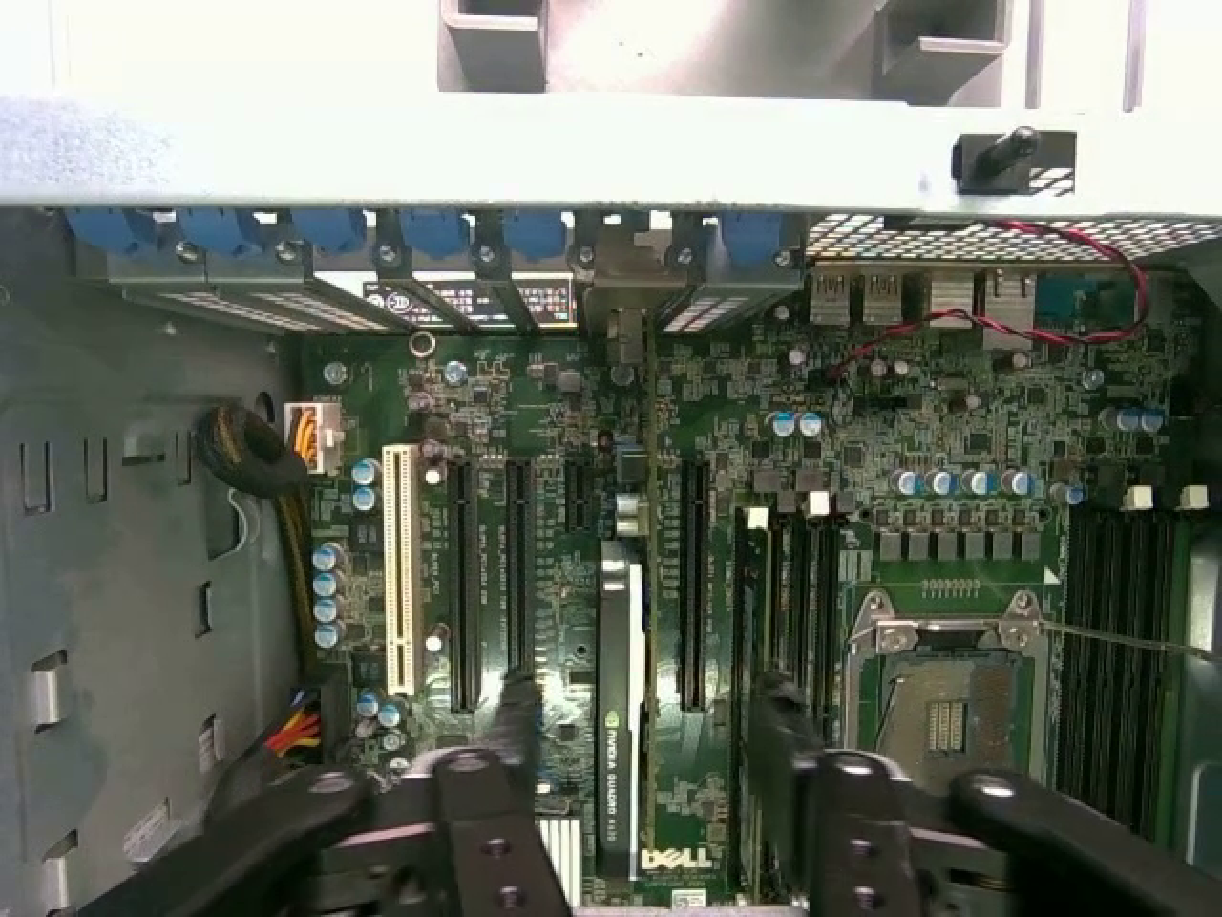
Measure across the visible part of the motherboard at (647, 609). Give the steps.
True size: about 27.5 cm
Edge pixels: (315, 636), (1072, 575)
Size in the image = sqrt((1072 - 315)^2 + (636 - 575)^2) = 759 px
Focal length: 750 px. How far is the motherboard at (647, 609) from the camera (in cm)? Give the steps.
Distance = focal length * true size / size in the image = 750 * 27.5 / 759 = 27.2 cm
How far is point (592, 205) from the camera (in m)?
0.115
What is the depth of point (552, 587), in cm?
26.9
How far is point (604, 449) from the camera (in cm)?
26.5
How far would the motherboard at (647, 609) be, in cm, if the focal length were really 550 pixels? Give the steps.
Distance = focal length * true size / size in the image = 550 * 27.5 / 759 = 19.9 cm
